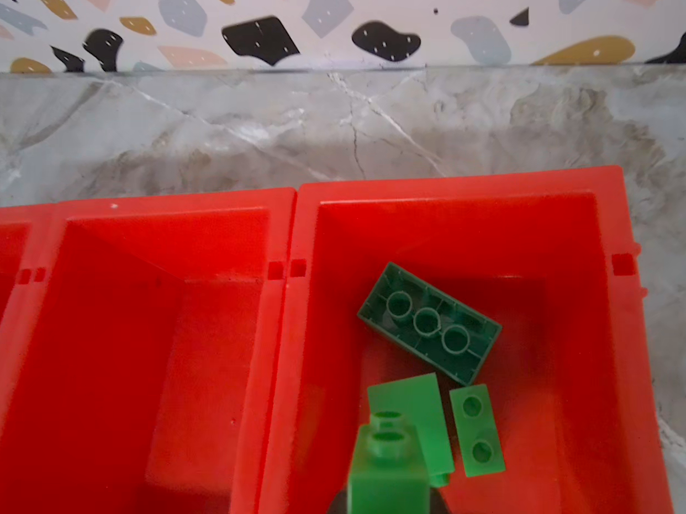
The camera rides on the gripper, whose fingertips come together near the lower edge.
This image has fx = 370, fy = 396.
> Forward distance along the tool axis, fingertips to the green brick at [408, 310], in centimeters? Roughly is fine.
roughly 9 cm
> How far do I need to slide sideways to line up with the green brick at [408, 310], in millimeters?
right 12 mm
